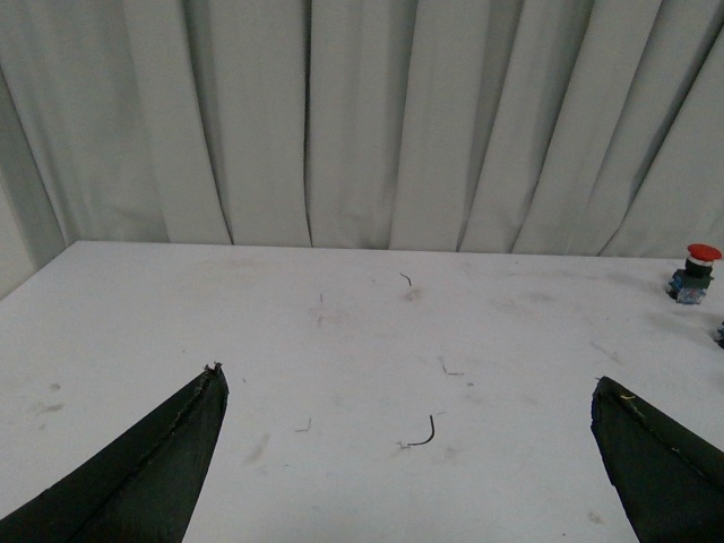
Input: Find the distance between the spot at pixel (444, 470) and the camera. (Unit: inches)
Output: Approximately 14.7 in
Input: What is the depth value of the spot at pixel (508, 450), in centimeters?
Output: Approximately 39.3 cm
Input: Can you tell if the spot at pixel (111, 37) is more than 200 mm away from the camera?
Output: Yes
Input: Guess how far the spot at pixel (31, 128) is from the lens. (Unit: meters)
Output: Approximately 0.597 m
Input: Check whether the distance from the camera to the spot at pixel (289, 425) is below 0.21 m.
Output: No
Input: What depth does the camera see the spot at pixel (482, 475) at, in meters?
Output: Approximately 0.371 m
